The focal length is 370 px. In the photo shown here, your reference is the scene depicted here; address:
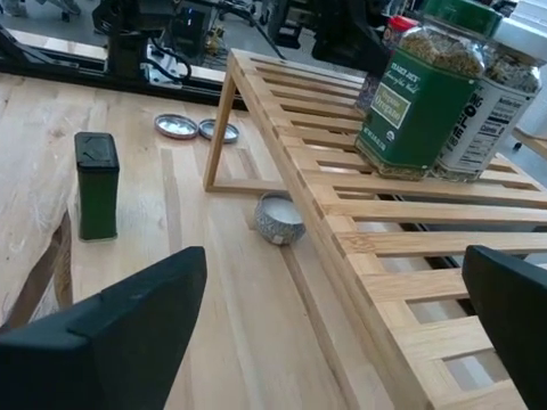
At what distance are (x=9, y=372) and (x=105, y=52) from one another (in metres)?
0.742

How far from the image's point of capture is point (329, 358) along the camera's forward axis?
12.56 inches

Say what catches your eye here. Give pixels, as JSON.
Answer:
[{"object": "shelf", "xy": [416, 229]}]

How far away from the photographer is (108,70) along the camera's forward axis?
0.596 metres

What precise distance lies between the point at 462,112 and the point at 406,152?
4.2cm

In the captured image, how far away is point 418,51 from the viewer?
8.03 inches

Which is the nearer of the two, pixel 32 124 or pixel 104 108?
pixel 32 124

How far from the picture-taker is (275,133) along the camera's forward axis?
0.823ft

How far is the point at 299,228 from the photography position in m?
0.405

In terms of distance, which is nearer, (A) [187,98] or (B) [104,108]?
(B) [104,108]

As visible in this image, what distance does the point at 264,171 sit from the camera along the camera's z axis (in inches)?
21.11

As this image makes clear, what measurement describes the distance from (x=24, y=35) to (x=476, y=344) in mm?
780

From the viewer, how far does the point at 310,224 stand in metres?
0.198

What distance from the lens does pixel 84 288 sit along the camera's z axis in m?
0.312

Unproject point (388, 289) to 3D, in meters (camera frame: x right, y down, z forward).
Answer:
(0.049, 0.036, 0.155)

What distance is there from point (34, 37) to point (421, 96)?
0.697 m

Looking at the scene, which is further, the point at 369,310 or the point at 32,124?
the point at 32,124

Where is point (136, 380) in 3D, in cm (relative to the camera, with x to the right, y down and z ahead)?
(-2.6, 3.4, 7.4)
